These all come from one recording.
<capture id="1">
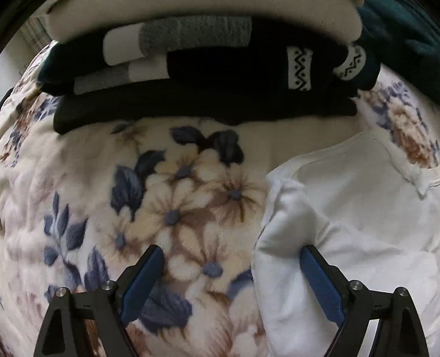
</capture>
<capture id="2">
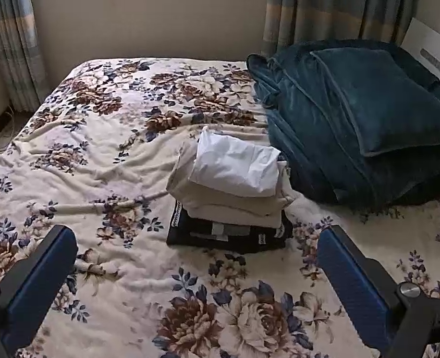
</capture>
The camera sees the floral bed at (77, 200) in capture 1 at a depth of 11.6 centimeters.
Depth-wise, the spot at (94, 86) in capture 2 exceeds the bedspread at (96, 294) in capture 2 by 59.1 centimeters.
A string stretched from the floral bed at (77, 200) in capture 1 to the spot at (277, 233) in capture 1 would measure 14.7 centimeters.
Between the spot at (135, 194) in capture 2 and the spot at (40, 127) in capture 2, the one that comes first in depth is the spot at (135, 194) in capture 2.
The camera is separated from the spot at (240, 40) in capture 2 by 147.5 centimeters.
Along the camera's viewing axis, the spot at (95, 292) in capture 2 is 58.4 centimeters out.
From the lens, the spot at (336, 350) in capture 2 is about 52.4 centimeters away.
